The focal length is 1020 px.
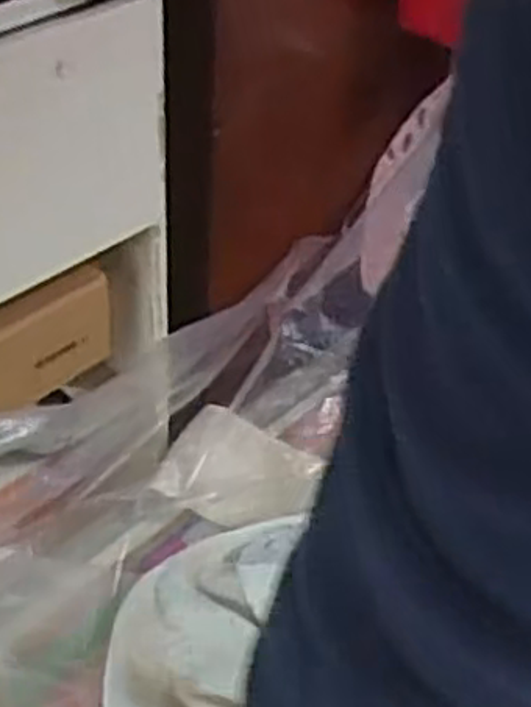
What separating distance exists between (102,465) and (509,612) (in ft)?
2.697

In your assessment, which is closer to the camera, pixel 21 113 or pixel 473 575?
pixel 473 575

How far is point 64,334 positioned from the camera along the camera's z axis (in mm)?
907

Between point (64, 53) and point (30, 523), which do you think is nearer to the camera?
point (64, 53)

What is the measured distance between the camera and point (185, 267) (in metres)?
1.394

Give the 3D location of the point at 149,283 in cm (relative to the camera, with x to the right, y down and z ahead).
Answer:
(-11.2, -6.7, 98.4)

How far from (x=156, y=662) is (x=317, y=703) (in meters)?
0.644

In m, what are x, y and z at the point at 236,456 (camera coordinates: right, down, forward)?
(-0.030, 0.108, 1.051)

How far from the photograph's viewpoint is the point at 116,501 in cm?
102.5

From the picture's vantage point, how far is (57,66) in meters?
0.739

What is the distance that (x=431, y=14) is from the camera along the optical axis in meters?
1.022

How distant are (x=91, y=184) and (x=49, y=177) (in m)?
0.048

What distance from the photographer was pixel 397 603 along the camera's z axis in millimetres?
246

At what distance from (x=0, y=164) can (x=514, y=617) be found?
61.4 centimetres

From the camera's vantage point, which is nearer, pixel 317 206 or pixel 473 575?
pixel 473 575

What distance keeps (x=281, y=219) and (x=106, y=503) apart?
50.3cm

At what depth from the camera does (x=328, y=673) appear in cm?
26.9

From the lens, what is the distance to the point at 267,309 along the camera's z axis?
106.7 cm

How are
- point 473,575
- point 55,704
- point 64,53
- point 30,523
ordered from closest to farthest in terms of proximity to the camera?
point 473,575 → point 64,53 → point 55,704 → point 30,523

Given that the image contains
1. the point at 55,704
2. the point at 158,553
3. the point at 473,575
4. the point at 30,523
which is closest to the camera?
the point at 473,575

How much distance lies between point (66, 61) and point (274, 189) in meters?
0.599

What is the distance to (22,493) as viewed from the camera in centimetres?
93.3

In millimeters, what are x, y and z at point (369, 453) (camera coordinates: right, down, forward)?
(24, 24, 238)
